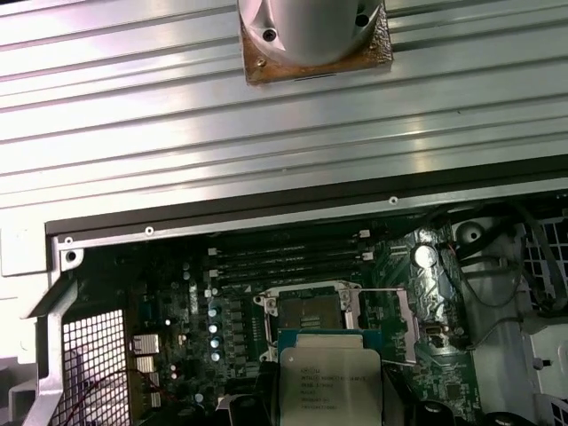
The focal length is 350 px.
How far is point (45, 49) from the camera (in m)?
0.414
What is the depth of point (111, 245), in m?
0.207
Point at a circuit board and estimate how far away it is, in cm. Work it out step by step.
Location: (198, 286)
Edge pixels: (131, 335), (465, 317)
Apparent span = sqrt((465 - 131)^2 + (335 - 317)^2) = 334 px
Physical span: about 30.6 cm
Depth = focal length * physical span / apparent span = 350 * 30.6 / 334 = 32.1 cm
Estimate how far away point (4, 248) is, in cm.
20.8
